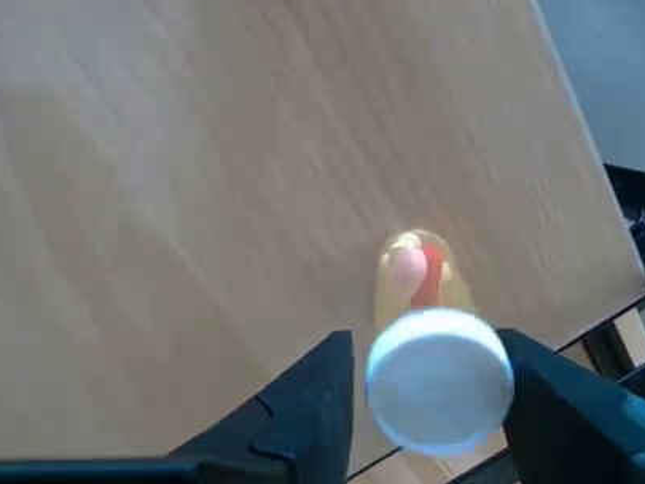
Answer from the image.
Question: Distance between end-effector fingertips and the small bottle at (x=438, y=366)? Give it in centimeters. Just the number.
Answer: 2.2

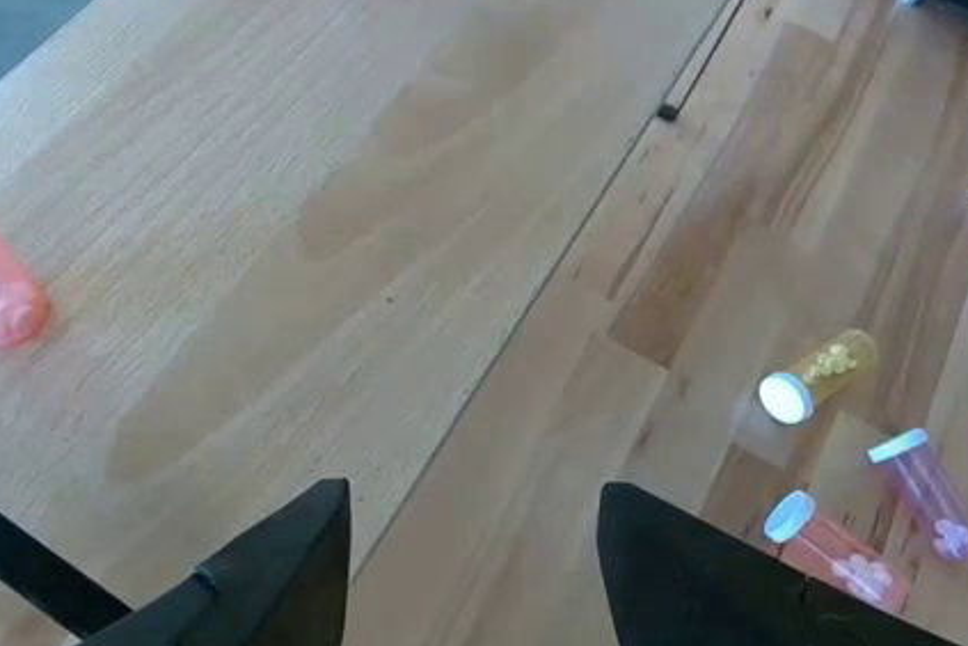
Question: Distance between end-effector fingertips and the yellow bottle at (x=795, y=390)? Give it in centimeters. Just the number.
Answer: 31.6

